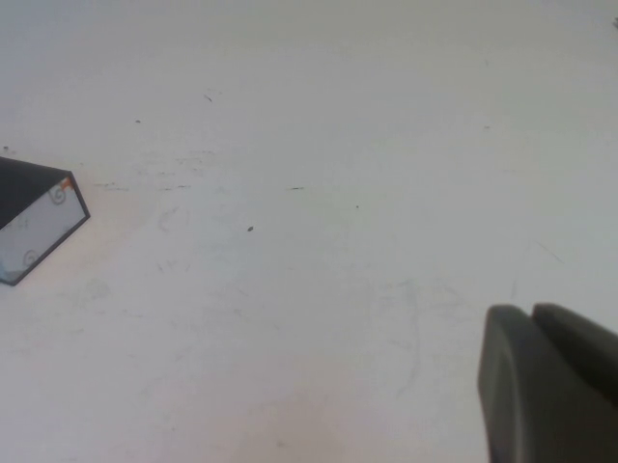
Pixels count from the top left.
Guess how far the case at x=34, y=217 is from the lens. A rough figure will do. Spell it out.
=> Thirty-five centimetres
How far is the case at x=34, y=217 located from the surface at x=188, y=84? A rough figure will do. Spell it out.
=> Twenty-three centimetres
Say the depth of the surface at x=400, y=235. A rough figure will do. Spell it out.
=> Thirty-four centimetres
